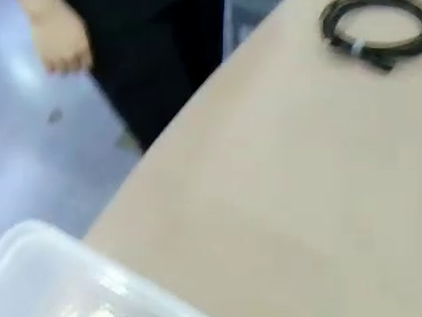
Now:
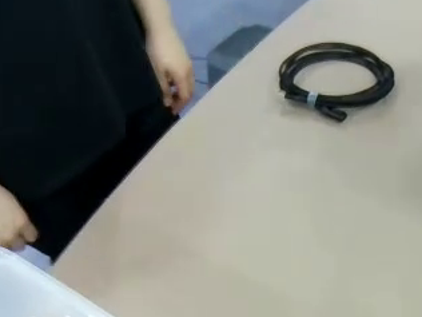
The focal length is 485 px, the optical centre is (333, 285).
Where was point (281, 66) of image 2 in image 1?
[323, 11]
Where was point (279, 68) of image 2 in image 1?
[322, 13]
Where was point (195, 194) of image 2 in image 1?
[237, 150]
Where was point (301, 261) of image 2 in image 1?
[352, 223]
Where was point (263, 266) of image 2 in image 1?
[313, 228]
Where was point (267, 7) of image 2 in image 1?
out of view
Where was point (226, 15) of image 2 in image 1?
out of view
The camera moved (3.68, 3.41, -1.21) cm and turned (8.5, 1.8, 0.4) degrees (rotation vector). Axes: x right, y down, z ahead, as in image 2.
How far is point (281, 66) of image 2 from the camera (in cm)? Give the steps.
Match in image 1: (323, 11)
Lens distortion: too large to triangulate
Depth by eye: about 62.6 cm
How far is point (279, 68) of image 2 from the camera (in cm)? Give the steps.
Match in image 1: (322, 13)
Lens distortion: too large to triangulate
Depth by eye: about 62.2 cm
